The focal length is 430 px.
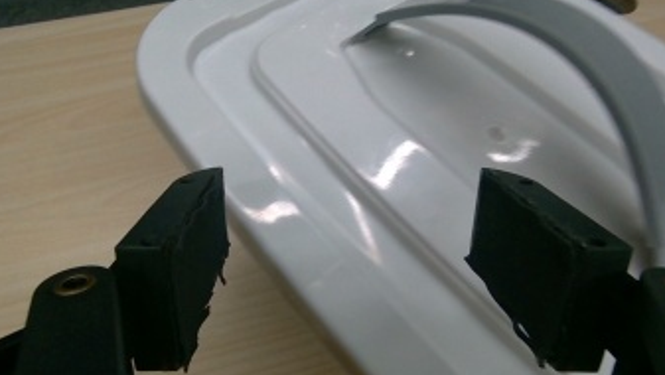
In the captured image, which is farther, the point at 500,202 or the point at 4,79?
the point at 4,79

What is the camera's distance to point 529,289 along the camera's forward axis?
8.1 cm

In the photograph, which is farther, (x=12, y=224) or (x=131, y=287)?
(x=12, y=224)

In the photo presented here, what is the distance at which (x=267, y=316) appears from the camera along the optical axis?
0.239 meters

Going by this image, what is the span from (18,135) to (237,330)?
0.205m

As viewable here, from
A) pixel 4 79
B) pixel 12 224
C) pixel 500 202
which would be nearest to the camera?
pixel 500 202

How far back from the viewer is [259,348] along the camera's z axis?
0.231m

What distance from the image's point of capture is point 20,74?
308mm

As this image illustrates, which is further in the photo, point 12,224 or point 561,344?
point 12,224

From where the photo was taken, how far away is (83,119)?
0.293m

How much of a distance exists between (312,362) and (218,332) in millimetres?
54

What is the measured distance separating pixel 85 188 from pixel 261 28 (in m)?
0.161

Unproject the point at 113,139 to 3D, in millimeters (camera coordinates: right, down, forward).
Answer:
(-150, -33, 287)

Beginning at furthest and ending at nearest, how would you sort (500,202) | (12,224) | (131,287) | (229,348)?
1. (12,224)
2. (229,348)
3. (500,202)
4. (131,287)

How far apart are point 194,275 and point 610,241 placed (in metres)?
0.071

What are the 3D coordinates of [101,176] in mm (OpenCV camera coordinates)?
(-151, -7, 273)

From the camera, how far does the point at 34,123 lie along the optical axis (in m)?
0.289

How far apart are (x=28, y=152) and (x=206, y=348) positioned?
181 mm

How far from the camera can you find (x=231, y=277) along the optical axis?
9.76 inches

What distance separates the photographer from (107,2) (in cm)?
124.9

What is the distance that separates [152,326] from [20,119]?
299 millimetres

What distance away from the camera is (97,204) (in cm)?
26.4

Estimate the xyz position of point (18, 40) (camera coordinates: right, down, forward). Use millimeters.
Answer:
(-248, -116, 324)
